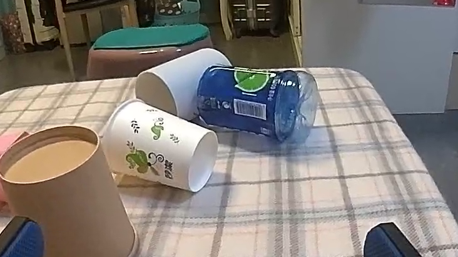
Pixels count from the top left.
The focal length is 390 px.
[request] What horizontal direction, left or right, takes the printed white cup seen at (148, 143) to the blue bottle in this picture?
[reply] Right
[request] With the gripper camera view in mind, would the printed white cup be wider than 8 centimeters?
[reply] No
[request] is the blue bottle narrow enough for a gripper opening of 10 centimeters?
[reply] Yes
[request] Up or down in the image: which way must the blue bottle move to reach the printed white cup?
[reply] Down
